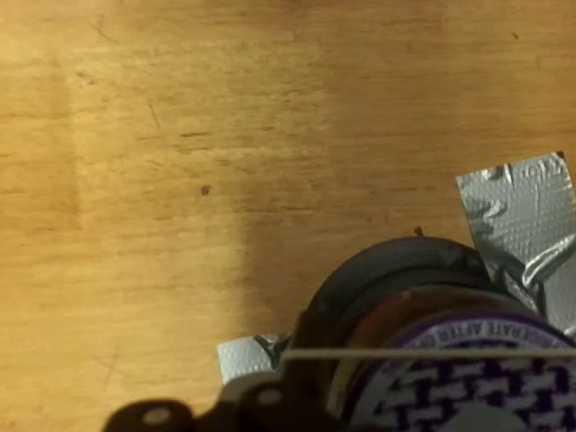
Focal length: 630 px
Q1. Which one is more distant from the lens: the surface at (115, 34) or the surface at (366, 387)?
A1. surface at (115, 34)

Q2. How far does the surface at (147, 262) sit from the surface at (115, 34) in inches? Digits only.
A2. 3.7

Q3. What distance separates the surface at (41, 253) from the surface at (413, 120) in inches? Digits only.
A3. 6.5

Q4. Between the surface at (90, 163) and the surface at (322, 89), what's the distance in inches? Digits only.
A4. 4.0

